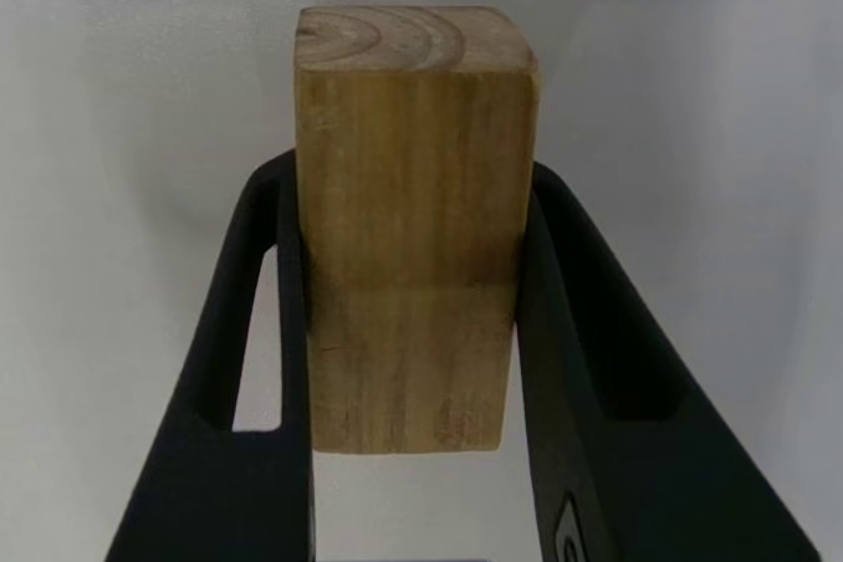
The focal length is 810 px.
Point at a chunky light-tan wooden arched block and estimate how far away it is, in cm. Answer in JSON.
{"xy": [414, 228], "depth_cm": 10.4}
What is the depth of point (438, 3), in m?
0.123
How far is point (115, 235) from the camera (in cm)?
14.2
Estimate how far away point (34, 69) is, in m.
0.129
